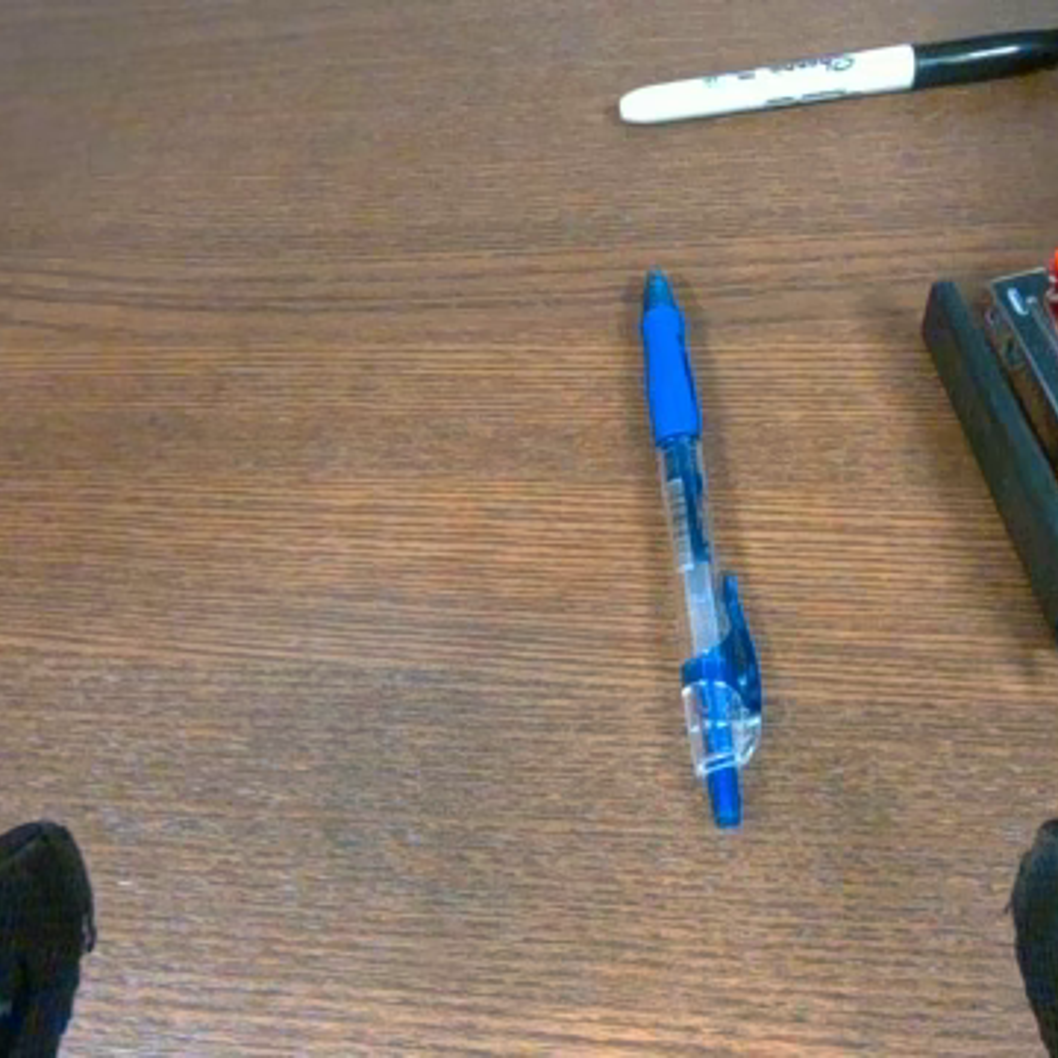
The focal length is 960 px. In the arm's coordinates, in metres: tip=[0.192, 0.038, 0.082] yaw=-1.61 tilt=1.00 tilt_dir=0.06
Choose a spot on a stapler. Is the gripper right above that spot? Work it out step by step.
Stapler: pixel (1047, 365)
Going straight down, the gripper lands at: (632, 973)
Error right in the image ≈ 0.096 m
Error up in the image ≈ 0.119 m
Image right, in the arm's axes = (cos(yaw), sin(yaw)) = (cos(-1.61), sin(-1.61)) = (-0.039, -0.999)
Image up, in the arm's axes = (-sin(yaw), cos(yaw)) = (0.999, -0.039)
Move = error right * image right + error up * image up = 0.096 * (-0.039, -0.999) + 0.119 * (0.999, -0.039) = (0.115, -0.101) m
Target = tip + move = (0.192, 0.038) + (0.115, -0.101) = (0.307, -0.063) m
Length of the move = sqrt(0.115^2 + (-0.101)^2) = 0.153 m
Lined up (within 0.02 m)? 0.153 >= 0.02, so no
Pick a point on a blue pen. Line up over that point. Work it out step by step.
Blue pen: pixel (721, 689)
Going straight down, the gripper lands at: (632, 973)
Error right in the image ≈ 0.020 m
Error up in the image ≈ 0.051 m
Image right, in the arm's axes = (cos(yaw), sin(yaw)) = (cos(-1.61), sin(-1.61)) = (-0.039, -0.999)
Image up, in the arm's axes = (-sin(yaw), cos(yaw)) = (0.999, -0.039)
Move = error right * image right + error up * image up = 0.020 * (-0.039, -0.999) + 0.051 * (0.999, -0.039) = (0.050, -0.022) m
Target = tip + move = (0.192, 0.038) + (0.050, -0.022) = (0.242, 0.016) m
Length of the move = sqrt(0.050^2 + (-0.022)^2) = 0.055 m
Lined up before the move (within 0.02 m)? 0.055 >= 0.02, so no
